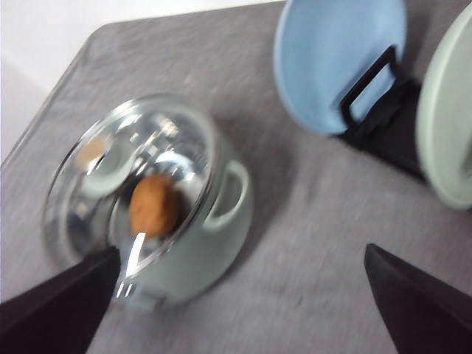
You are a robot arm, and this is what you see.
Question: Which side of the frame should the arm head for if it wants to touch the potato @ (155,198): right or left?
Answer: left

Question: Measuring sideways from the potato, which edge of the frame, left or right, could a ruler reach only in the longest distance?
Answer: right

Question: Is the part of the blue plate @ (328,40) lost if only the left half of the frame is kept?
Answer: yes

